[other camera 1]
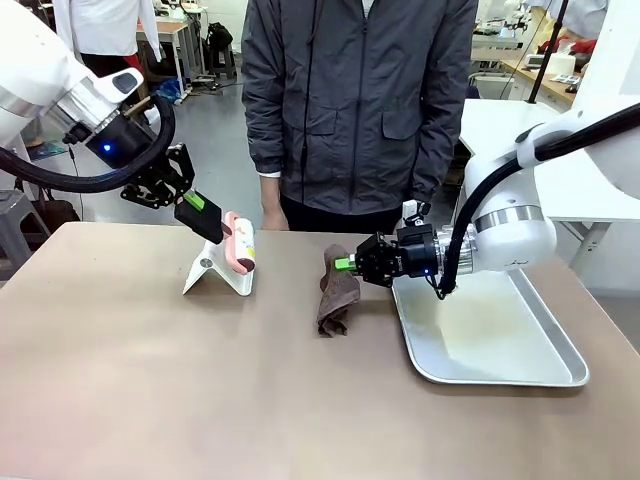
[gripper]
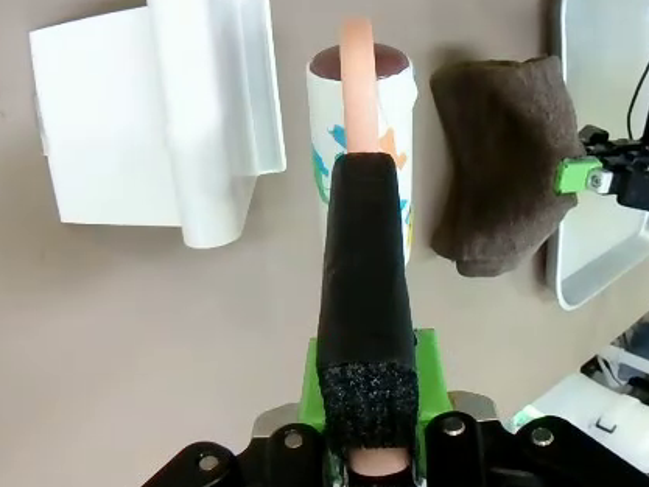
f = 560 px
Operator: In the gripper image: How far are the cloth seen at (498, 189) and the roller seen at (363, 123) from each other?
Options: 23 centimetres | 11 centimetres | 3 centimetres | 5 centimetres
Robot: 23 centimetres
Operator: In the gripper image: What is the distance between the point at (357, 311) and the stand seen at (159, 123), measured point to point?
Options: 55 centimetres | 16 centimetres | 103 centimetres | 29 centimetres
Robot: 16 centimetres
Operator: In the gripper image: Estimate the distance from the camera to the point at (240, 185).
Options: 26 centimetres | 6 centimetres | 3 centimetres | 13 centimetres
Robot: 26 centimetres
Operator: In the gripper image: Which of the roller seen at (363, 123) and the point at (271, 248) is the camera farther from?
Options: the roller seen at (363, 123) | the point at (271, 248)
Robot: the point at (271, 248)
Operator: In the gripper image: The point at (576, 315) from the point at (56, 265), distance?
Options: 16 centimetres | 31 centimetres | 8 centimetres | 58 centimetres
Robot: 58 centimetres
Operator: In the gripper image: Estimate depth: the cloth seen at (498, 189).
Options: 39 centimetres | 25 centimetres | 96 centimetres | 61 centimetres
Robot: 39 centimetres
